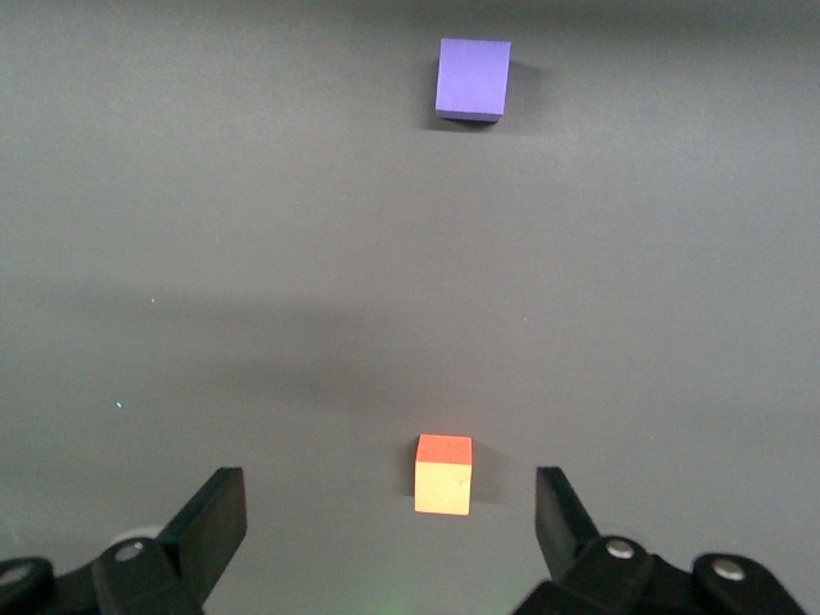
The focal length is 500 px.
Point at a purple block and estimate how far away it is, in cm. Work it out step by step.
Location: (474, 67)
Edges: (439, 77), (507, 82)
Size in pixels = sqrt((507 - 439)^2 + (82 - 77)^2) = 68 px
Real size: about 5.9 cm
Depth = focal length * real size / size in pixels = 500 * 5.9 / 68 = 43.4 cm
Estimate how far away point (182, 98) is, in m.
0.520
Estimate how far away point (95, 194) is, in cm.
55.5
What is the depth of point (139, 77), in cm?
52.0
